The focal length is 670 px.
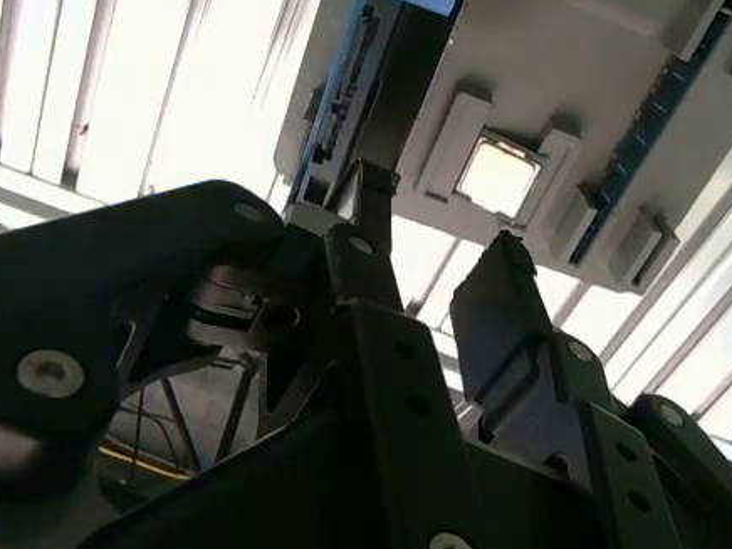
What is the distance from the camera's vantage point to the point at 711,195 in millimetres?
339

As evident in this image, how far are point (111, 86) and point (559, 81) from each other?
215mm

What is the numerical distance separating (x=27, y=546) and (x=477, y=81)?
28.2 centimetres

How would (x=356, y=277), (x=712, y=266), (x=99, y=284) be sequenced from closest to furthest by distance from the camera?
(x=99, y=284) → (x=356, y=277) → (x=712, y=266)

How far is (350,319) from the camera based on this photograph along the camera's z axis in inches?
3.62

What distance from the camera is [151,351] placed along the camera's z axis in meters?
0.10

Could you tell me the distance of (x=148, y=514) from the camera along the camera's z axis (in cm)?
6.3

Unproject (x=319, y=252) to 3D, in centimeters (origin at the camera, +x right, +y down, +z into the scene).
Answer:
(-0.8, -0.4, 11.4)

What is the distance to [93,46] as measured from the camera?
0.32m

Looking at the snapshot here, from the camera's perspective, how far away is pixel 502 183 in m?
0.32

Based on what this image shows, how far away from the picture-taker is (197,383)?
1516 millimetres

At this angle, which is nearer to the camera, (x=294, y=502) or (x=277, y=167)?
(x=294, y=502)

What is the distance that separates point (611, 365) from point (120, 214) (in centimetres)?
36.2

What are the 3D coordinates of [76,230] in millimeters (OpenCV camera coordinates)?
(-38, -6, 89)

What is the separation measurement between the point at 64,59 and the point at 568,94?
241 mm

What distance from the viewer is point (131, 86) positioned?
1.077 feet

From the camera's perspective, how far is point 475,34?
295 millimetres

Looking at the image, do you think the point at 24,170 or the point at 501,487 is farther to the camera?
the point at 24,170

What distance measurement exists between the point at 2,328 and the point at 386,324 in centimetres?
4.7

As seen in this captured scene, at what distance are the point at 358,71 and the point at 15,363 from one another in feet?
0.38

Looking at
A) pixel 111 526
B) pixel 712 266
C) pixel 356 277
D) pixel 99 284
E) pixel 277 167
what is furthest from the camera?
pixel 712 266

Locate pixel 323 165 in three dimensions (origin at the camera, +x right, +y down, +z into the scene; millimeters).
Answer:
(-11, -29, 176)

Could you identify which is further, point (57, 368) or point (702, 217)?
point (702, 217)
